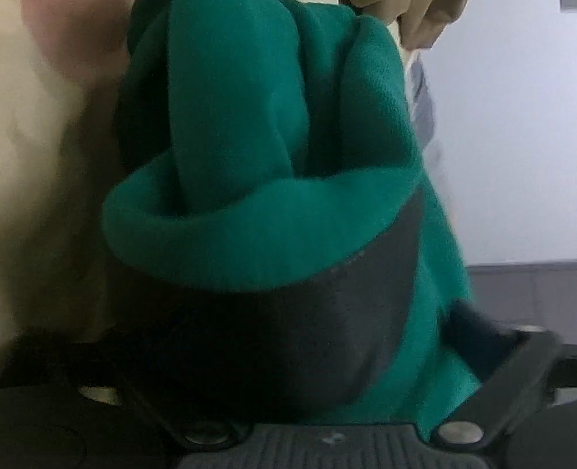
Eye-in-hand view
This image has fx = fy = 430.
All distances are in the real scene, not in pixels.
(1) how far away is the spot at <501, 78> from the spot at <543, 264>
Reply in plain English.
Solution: The direct distance between the spot at <543, 264> and the spot at <501, 78> works out to 1072 mm.
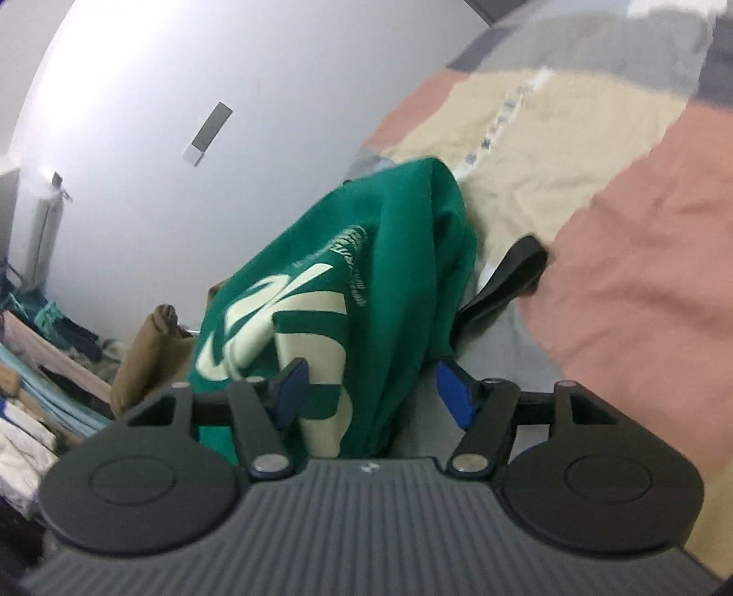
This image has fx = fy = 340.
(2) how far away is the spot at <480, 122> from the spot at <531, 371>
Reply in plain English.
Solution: The direct distance between the spot at <531, 371> and the spot at <480, 122> works out to 360 mm.
